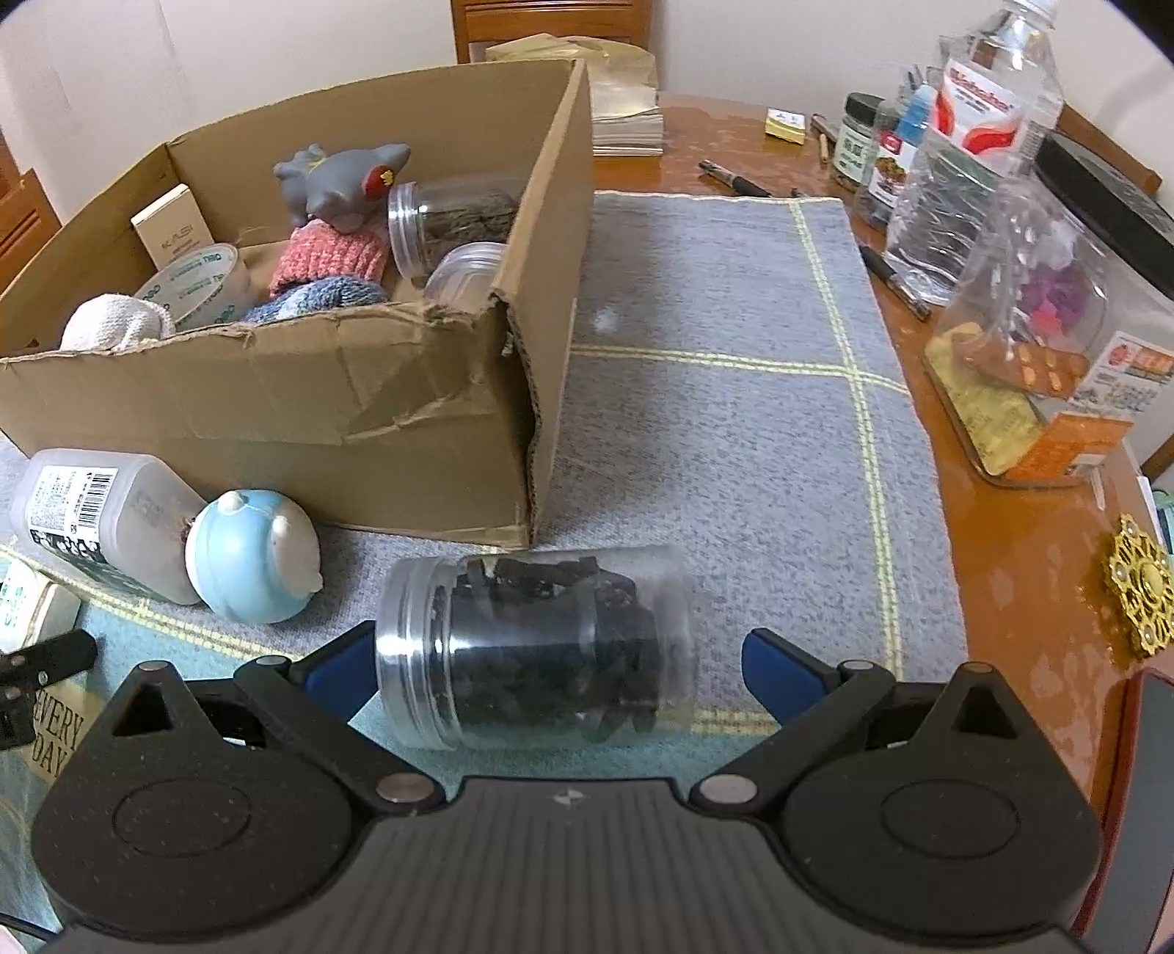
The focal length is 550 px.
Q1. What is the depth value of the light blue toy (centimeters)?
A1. 14.3 cm, roughly.

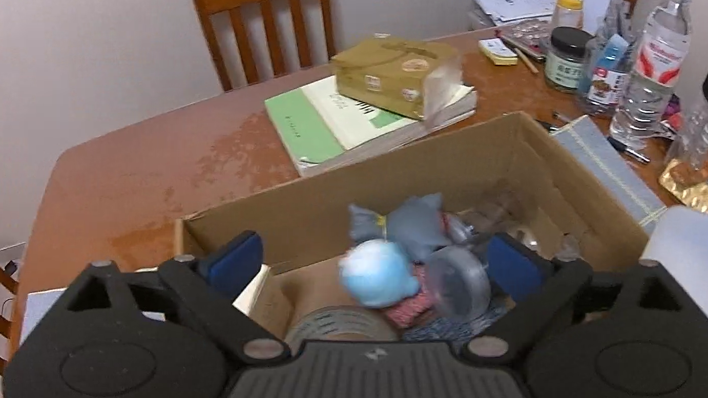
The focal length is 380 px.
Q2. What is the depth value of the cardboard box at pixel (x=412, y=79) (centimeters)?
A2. 40.0 cm, roughly.

